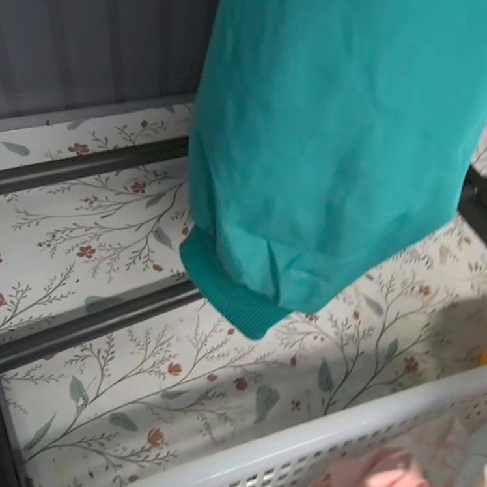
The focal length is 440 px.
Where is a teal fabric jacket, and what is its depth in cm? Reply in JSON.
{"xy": [377, 0], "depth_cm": 12.0}
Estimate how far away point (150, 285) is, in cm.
39.6
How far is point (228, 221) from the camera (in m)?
0.19
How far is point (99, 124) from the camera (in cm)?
48.4
